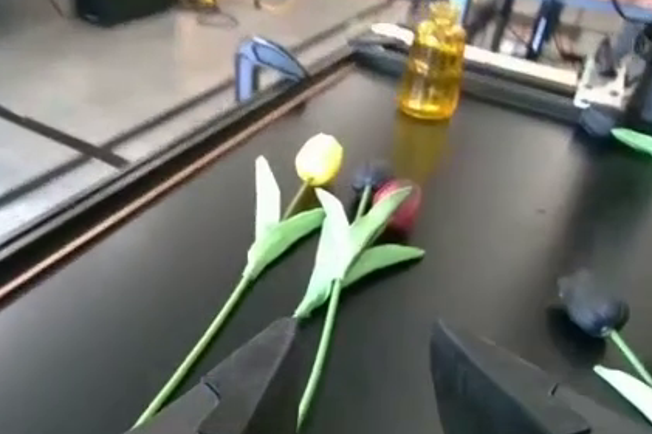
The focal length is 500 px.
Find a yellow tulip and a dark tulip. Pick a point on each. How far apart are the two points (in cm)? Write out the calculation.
Yellow tulip: at (319, 154), depth ≈ 42.0 cm
Dark tulip: at (595, 309), depth ≈ 31.3 cm
Difference in the image plane ≈ 21.1 cm
Depth difference = 42.0 - 31.3 = 10.7 cm
Total distance = √(difference in the image plane² + depth difference²) = √(21.1² + 10.7²) = 23.7 cm
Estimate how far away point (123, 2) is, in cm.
313.8
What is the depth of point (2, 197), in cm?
175.8
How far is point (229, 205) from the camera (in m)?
0.406
